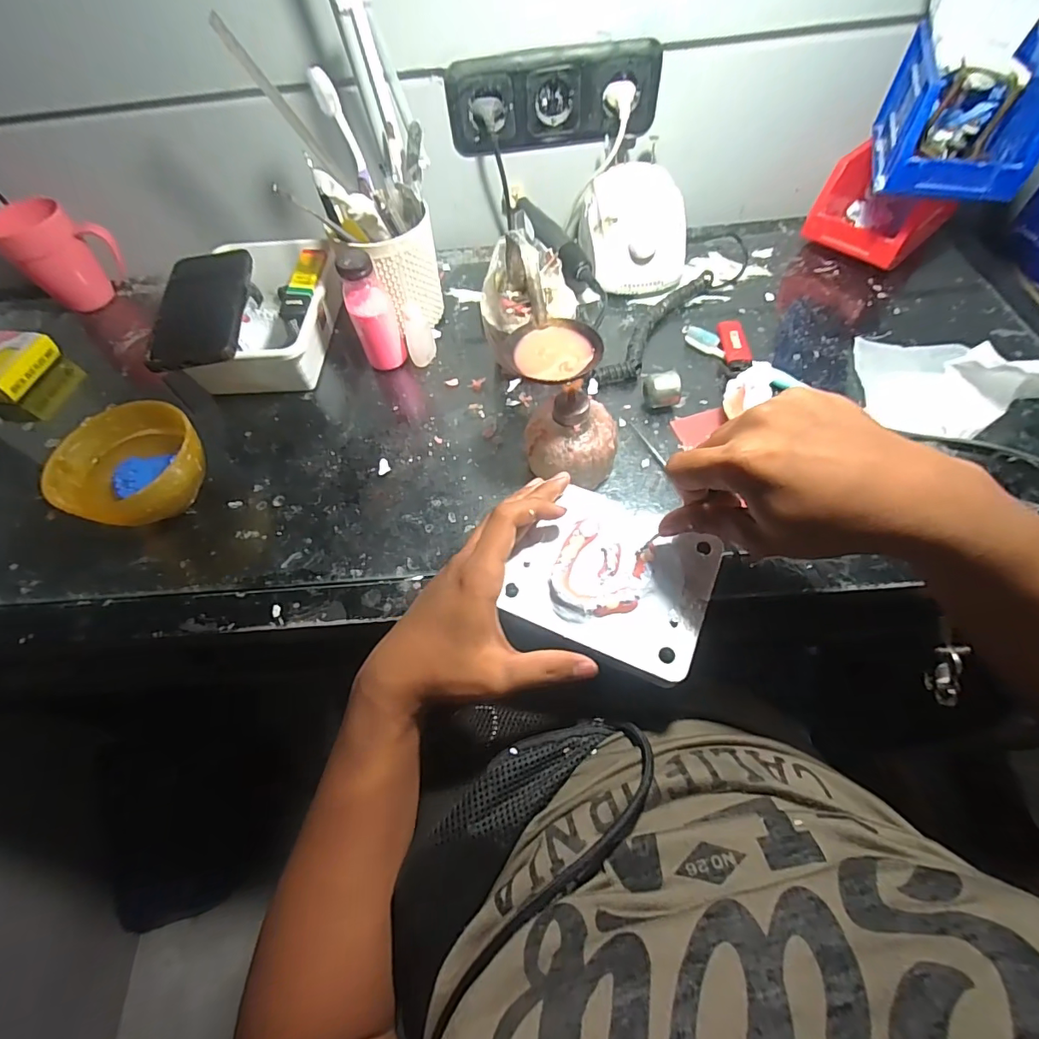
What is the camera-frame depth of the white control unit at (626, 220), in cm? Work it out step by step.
Edges: (631, 161), (631, 296)
Physical span across the view ~ 15.0 cm
Apparent span = 296 - 161 = 135 px
Focal length ~ 490 px
Distance from the camera = focal length * physical span / apparent span = 490 * 15.0 / 135 = 54.4 cm
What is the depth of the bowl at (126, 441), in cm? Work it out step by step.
Edges: (42, 470), (206, 470)
Physical span across the view ~ 13.9 cm
Apparent span = 206 - 42 = 164 px
Distance from the camera = focal length * physical span / apparent span = 490 * 13.9 / 164 = 41.5 cm
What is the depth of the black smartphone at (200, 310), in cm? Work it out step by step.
Edges: (249, 252), (151, 370)
Physical span across the view ~ 14.9 cm
Apparent span = sqrt((249 - 151)**2 + (370 - 252)**2) = 153 px
Distance from the camera = focal length * physical span / apparent span = 490 * 14.9 / 153 = 47.7 cm
